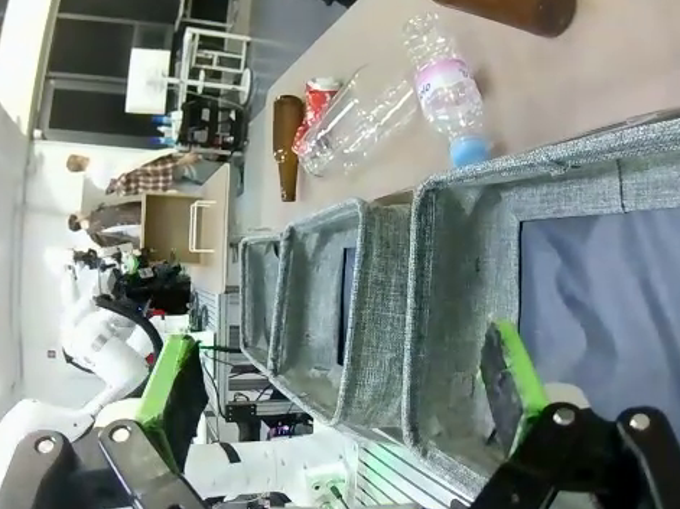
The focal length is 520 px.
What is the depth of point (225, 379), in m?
2.267
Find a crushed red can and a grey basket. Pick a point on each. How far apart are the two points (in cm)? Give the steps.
Crushed red can: pixel (321, 90), depth ≈ 80.2 cm
Grey basket: pixel (357, 392), depth ≈ 44.7 cm
Difference in the image plane ≈ 34.5 cm
Depth difference = 80.2 − 44.7 = 35.5 cm
Total distance = √(difference in the image plane² + depth difference²) = √(34.5² + 35.5²) = 49.5 cm
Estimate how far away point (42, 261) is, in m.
4.896
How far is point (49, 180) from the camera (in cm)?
508.2
